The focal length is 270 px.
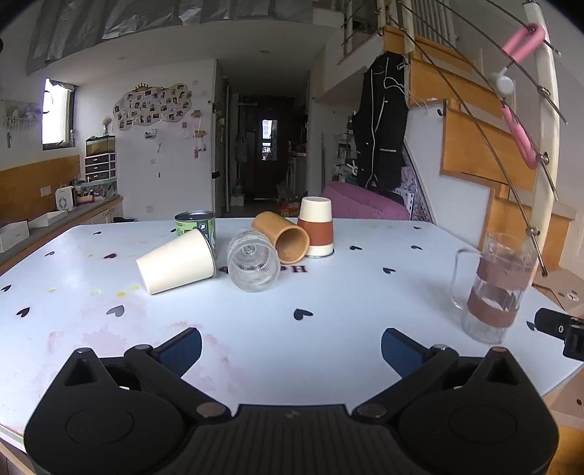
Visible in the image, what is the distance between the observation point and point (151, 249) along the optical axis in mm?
523

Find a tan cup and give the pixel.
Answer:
(283, 237)

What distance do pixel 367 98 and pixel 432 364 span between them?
1387 mm

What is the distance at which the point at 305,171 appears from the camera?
324.8cm

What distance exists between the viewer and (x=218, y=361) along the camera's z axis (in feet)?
0.84

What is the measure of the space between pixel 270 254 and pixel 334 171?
69.45 inches

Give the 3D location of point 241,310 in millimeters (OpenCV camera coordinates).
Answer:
(-64, 56, 342)

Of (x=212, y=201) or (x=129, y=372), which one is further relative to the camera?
(x=212, y=201)

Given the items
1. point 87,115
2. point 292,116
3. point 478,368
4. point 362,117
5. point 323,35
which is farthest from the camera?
point 292,116

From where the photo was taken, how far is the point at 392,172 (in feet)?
3.40

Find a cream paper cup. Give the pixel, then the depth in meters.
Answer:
(176, 261), 0.357 meters

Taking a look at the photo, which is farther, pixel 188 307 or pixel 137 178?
pixel 137 178

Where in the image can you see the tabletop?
[346,292]

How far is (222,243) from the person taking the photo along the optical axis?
56.6cm

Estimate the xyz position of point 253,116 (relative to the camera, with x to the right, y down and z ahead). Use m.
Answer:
(-0.649, -2.554, 4.092)

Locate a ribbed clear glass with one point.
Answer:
(254,264)

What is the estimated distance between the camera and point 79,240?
1.875 feet

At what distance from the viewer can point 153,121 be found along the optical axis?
7.644 feet

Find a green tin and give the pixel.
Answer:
(195, 228)

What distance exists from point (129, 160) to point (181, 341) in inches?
123.72

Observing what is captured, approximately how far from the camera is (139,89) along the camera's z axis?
215.1cm

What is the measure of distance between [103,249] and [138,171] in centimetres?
255.8
